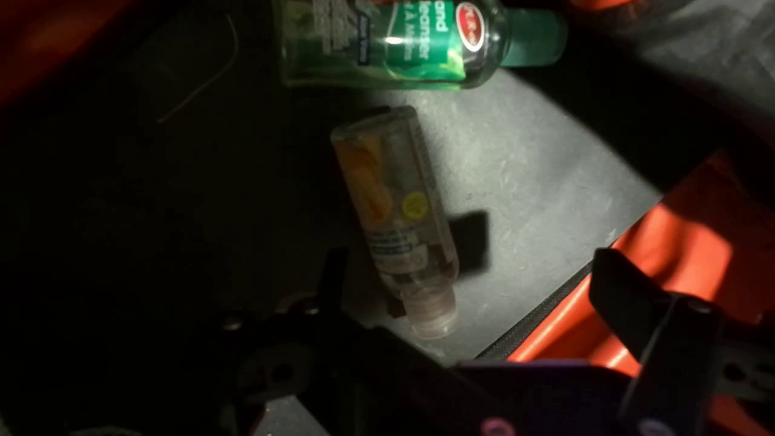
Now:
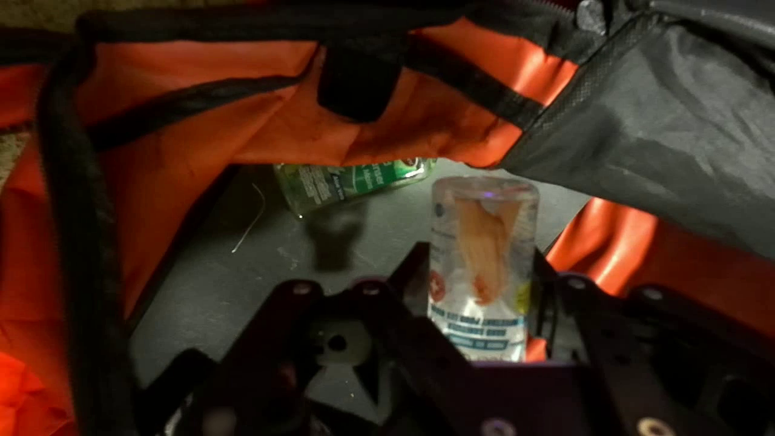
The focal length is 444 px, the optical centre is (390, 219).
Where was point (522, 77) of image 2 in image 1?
out of view
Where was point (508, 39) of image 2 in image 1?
out of view
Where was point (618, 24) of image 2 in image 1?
out of view
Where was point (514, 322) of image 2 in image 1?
moved
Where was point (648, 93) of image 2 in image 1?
out of view
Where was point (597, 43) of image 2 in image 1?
out of view
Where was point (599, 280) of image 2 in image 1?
hidden
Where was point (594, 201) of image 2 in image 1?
[656, 213]
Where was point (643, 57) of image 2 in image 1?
out of view
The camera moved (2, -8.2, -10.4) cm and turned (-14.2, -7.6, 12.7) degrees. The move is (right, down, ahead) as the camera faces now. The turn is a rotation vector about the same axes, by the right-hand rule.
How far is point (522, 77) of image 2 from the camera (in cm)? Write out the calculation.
Same point in image 1: out of view, so can't triangulate
Depth by eye ~ 18.6 cm
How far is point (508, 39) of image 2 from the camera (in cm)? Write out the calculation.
Same point in image 1: out of view, so can't triangulate
Depth by eye ~ 18.2 cm
